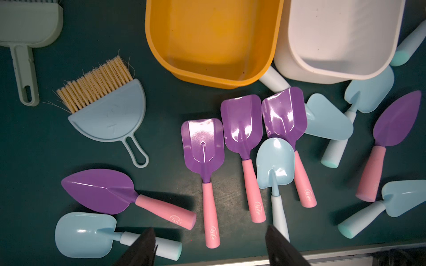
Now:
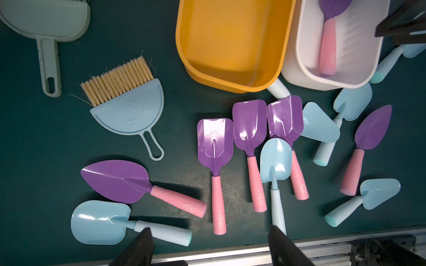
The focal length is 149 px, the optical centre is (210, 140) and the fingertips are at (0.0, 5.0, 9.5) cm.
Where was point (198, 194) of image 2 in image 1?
[189, 203]
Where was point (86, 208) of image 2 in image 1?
[69, 220]
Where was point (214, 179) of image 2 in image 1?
[205, 187]
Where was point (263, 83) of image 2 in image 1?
[253, 75]
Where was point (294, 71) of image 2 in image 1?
[289, 64]
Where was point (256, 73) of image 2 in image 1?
[248, 65]
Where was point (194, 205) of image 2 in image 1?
[181, 216]
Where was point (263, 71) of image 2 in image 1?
[255, 62]
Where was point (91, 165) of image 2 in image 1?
[72, 175]
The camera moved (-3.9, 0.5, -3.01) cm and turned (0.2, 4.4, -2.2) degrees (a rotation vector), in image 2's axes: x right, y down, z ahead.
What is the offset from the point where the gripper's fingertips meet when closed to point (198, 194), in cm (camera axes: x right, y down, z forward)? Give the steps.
Same point in image 1: (189, 203)
Lens distortion: small
Without the rotation = (189, 203) rotated by (-0.2, -4.4, 2.2) degrees = (175, 203)
Shift in x = 175 - 198 = -23 px
Pixels from centre = 175 - 210 = -35 px
Depth = (focal length · move right - pixels from centre · move ahead) / shift = (149 · (-3.9) - (-35) · (-3.01)) / (-23) = (-581.1 - 105.35) / (-23) = -686.45 / (-23) = 29.8 cm
Right of the camera ≈ -2.4 cm
Down from the camera ≈ 10.0 cm
Offset = (right, down, depth) - fingertips = (-2.4, 10.0, 29.8) - (0.0, 5.0, 9.5) = (-2.4, 5.0, 20.3) cm
Would closing now pinch that exact spot? no
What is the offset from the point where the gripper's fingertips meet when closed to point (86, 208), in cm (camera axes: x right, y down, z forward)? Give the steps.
Same point in image 1: (69, 220)
Lens distortion: small
Without the rotation = (69, 220) rotated by (-0.2, -4.4, 2.2) degrees = (42, 221)
Shift in x = 42 - 86 = -44 px
Pixels from centre = 42 - 210 = -168 px
Depth = (focal length · move right - pixels from centre · move ahead) / shift = (149 · (-3.9) - (-168) · (-3.01)) / (-44) = (-581.1 - 505.68) / (-44) = -1086.78 / (-44) = 24.7 cm
Right of the camera ≈ -20.7 cm
Down from the camera ≈ 10.4 cm
Offset = (right, down, depth) - fingertips = (-20.7, 10.4, 24.7) - (0.0, 5.0, 9.5) = (-20.7, 5.4, 15.2) cm
Would closing now pinch that exact spot? no
